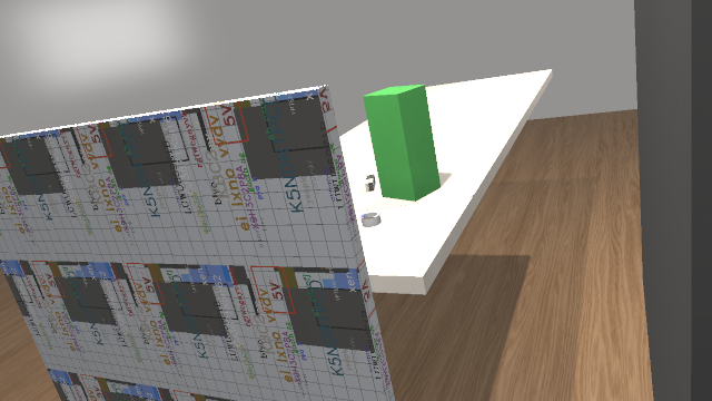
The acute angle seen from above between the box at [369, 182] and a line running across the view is 84°.
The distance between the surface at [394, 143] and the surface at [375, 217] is 14.6 cm.
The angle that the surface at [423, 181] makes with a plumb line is 0°.
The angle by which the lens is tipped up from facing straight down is 72°.
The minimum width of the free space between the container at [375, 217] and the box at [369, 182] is 15.7 cm.
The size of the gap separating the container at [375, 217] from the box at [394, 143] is 8.8 cm.
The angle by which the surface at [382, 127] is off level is 90°.
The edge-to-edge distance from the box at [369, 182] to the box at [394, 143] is 4.4 cm.
